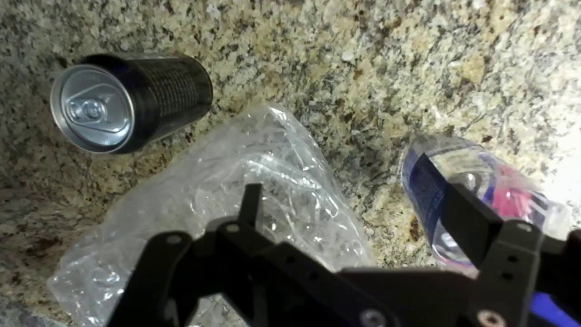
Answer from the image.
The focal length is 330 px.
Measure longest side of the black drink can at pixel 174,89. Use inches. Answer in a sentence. The actual length of the black drink can at pixel 174,89 is close to 4.8 inches.
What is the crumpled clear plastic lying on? It is lying on a speckled stone surface.
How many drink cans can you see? Just one.
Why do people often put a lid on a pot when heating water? A lid traps heat and steam, so the water boils sooner.
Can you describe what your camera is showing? I see a dark drink can, a crumpled clear plastic bag and a clear plastic container with blue and pink markings on a speckled stone surface, with my black gripper in front.
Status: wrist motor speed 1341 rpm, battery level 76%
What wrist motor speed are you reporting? My wrist motor speed is 1341 rpm.
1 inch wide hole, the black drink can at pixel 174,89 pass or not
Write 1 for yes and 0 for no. 0
